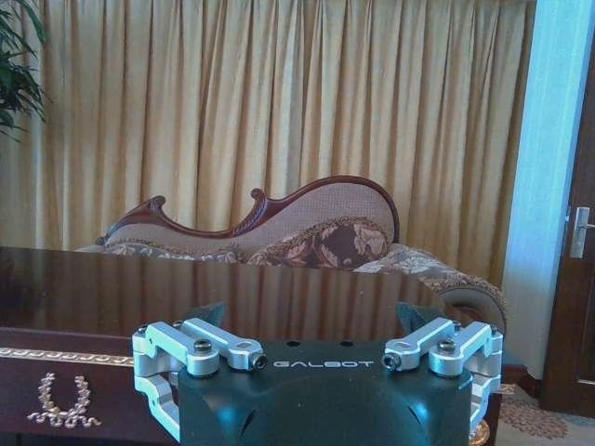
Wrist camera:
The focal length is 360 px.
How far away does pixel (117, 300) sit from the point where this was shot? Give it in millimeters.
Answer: 582 mm, roughly.
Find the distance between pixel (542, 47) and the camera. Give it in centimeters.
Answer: That's 200.7 cm.
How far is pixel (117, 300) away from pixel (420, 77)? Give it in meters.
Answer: Somewhere around 2.531 m.
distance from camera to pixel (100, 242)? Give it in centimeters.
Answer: Roughly 202.1 cm from the viewpoint.
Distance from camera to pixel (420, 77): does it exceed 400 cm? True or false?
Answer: False
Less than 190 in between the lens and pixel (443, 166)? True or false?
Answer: True
